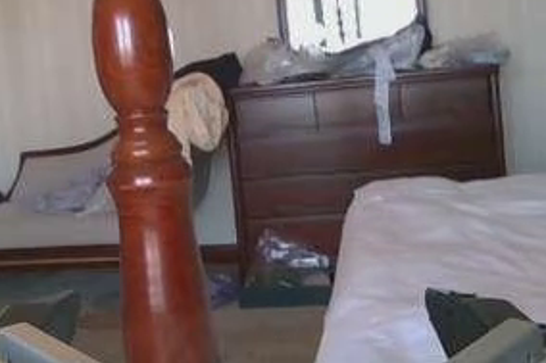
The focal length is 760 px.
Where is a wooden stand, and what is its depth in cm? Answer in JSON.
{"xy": [166, 321], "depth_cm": 76.0}
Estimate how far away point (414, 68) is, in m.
3.26
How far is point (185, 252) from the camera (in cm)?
76.4
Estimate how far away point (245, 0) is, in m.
3.82
